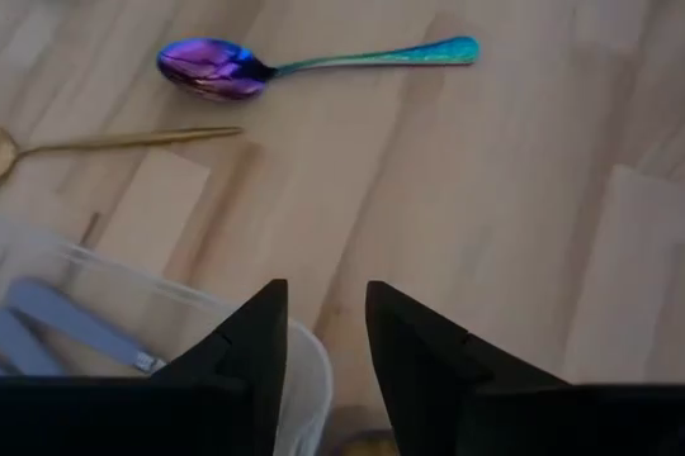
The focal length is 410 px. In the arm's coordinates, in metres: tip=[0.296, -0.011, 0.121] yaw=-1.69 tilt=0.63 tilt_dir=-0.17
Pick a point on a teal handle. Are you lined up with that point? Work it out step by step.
Teal handle: at (306, 63)
Spot straight below the gripper: (305, 329)
Error right in the picture ≈ 0.000 m
Error up in the picture ≈ 0.168 m
Picture right, in the arm's axes = (cos(yaw), sin(yaw)) = (cos(-1.69), sin(-1.69)) = (-0.119, -0.993)
Picture up, in the arm's axes = (-sin(yaw), cos(yaw)) = (0.993, -0.119)
Move = error right × picture right + error up × picture up = 0.000 × (-0.119, -0.993) + 0.168 × (0.993, -0.119) = (0.167, -0.020) m
Target = tip + move = (0.296, -0.011) + (0.167, -0.020) = (0.463, -0.031) m
Length of the move = √(0.167² + (-0.020)²) = 0.168 m
Lined up (within 0.02 m)? 0.168 ≥ 0.02, so no
